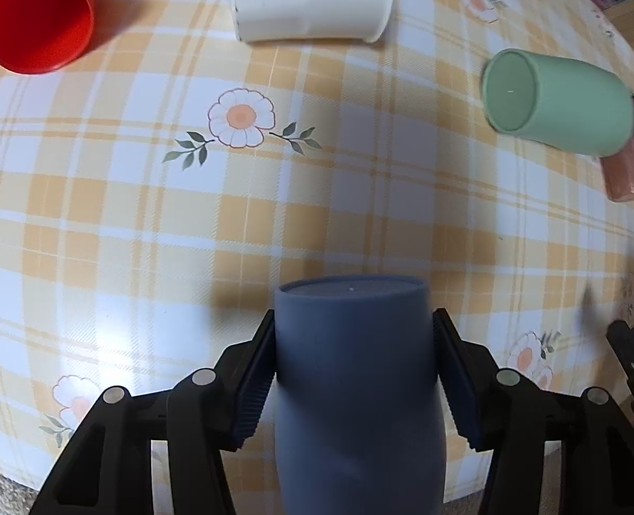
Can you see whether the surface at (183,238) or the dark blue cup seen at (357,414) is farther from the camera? the surface at (183,238)
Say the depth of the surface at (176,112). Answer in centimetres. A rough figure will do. 13 centimetres
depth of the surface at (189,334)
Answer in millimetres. 134 millimetres
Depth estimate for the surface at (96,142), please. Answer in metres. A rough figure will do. 0.12 metres
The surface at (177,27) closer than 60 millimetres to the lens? no
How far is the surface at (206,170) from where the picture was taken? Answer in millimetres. 134 millimetres
